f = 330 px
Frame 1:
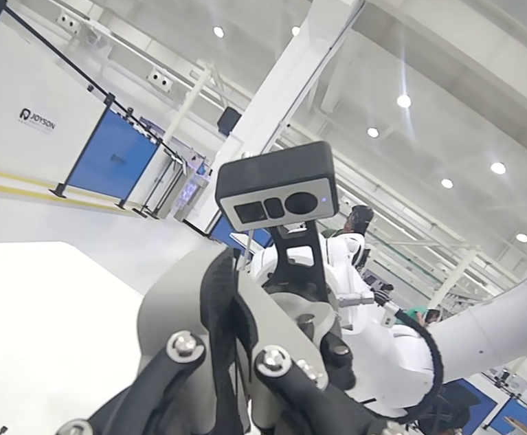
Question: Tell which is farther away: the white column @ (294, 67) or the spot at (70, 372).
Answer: The white column @ (294, 67).

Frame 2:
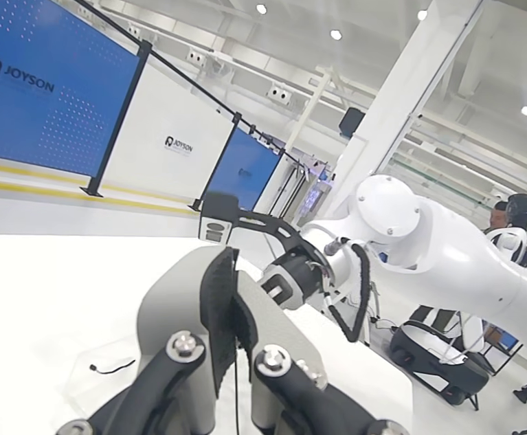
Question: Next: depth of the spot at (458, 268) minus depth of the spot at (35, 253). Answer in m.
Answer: -0.06 meters.

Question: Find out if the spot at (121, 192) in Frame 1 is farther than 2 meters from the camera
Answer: Yes.

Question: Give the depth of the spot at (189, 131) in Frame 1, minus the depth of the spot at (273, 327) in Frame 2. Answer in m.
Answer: 6.67 meters.

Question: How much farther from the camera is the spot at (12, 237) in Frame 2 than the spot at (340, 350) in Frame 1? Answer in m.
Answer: 0.22 meters.

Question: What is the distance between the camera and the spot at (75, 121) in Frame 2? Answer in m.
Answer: 2.25 meters.

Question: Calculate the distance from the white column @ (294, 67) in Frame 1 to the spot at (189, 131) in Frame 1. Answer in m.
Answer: 2.25 meters.

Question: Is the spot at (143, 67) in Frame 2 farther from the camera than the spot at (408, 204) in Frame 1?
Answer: No.

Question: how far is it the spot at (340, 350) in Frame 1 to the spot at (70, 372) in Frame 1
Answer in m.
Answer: 0.38 meters.

